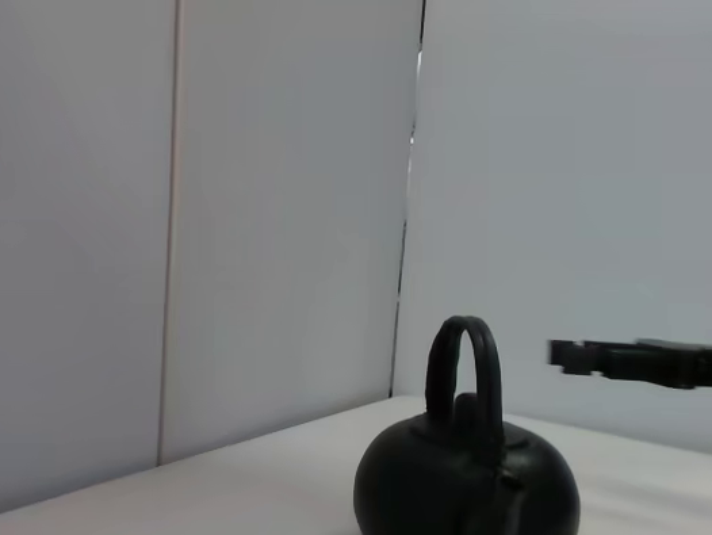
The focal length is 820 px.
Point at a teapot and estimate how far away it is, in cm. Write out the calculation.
Position in the image: (466, 508)
Edges: (360, 529), (528, 431)
Size in the image = √((528 - 360)² + (529 - 431)²) = 194 px
Real size ≈ 11.6 cm
Depth = focal length × real size / size in the image = 820 × 11.6 / 194 = 49.0 cm
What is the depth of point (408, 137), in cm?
97.3
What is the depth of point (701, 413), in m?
0.848
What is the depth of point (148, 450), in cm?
67.2
